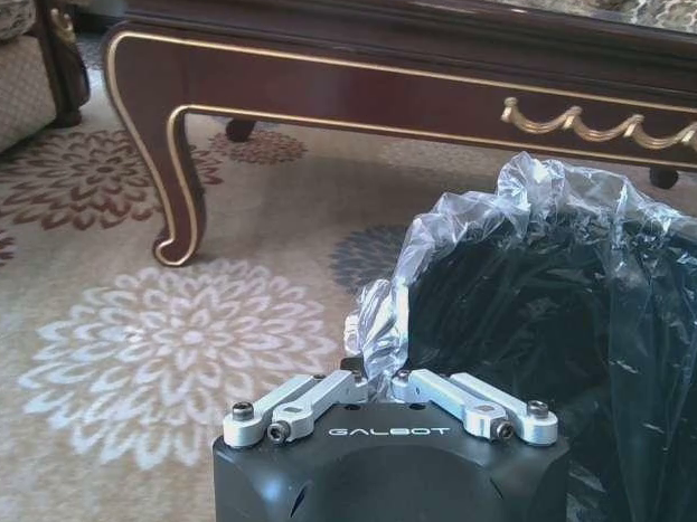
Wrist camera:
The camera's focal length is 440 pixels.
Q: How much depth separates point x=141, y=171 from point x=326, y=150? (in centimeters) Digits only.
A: 30.7
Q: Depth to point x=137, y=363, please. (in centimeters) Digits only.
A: 65.4
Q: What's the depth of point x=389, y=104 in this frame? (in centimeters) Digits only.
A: 69.3
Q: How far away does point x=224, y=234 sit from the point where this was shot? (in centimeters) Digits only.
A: 97.1
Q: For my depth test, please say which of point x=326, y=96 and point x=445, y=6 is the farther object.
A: point x=326, y=96
